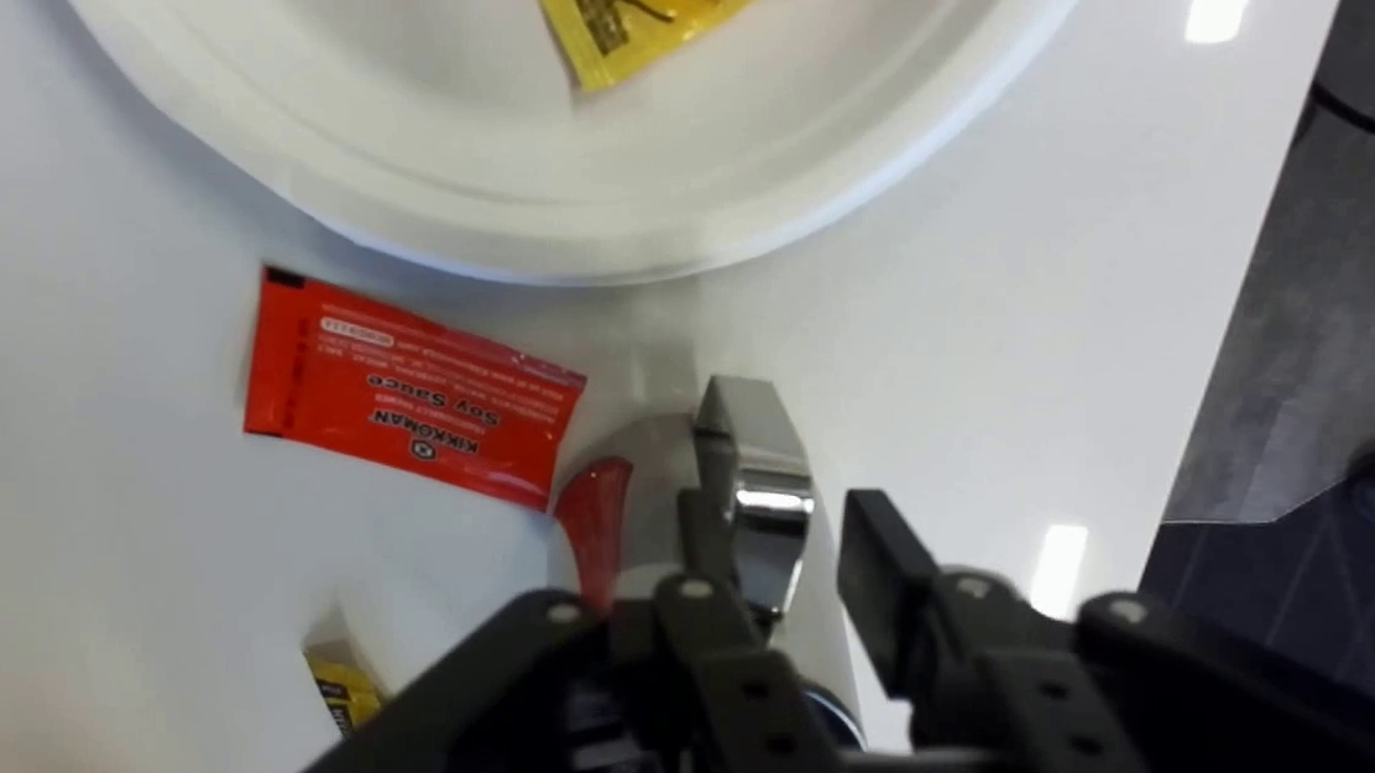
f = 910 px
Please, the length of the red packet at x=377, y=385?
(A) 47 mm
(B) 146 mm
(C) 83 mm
C
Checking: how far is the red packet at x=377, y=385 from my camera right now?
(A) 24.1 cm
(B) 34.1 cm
A
